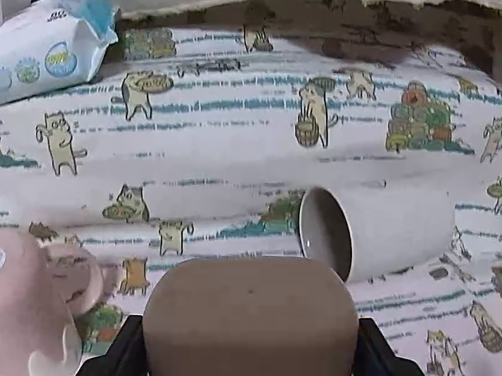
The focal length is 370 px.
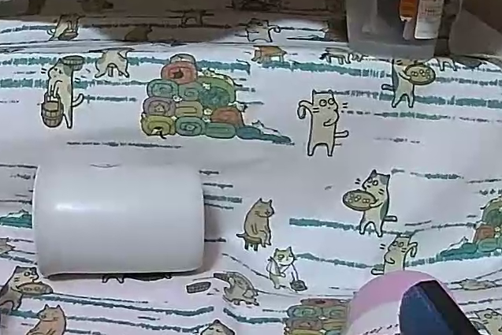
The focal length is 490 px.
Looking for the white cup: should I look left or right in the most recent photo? left
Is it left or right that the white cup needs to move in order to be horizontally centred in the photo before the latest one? left
